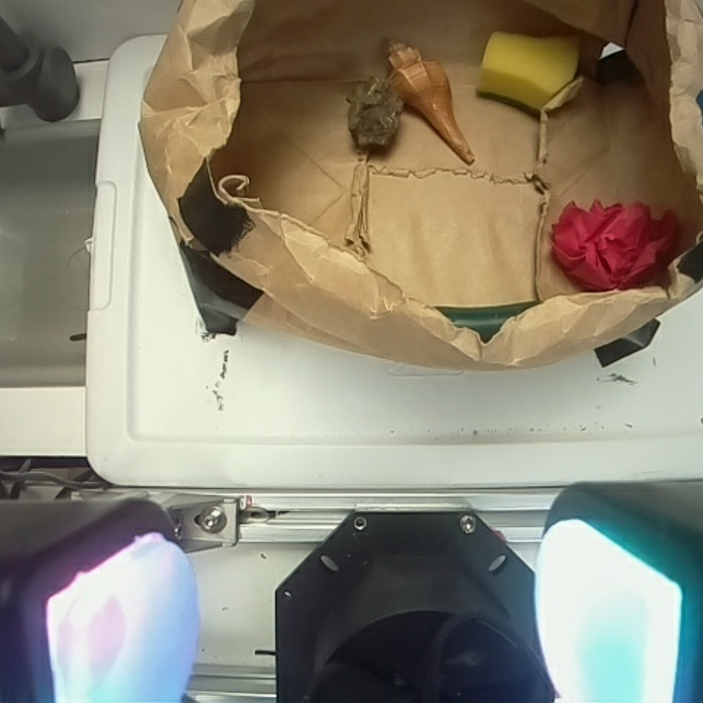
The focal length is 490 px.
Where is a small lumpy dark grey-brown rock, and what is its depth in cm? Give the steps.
Location: (374, 101)
Endpoints: (374, 76), (374, 148)
Apparent span = 148 - 76 = 72 px
Real span ≈ 3.8 cm
Depth = focal length × real span / apparent span = 490 × 3.8 / 72 = 25.9 cm
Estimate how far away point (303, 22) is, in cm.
27.6
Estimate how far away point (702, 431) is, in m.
0.268
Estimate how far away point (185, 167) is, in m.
0.177
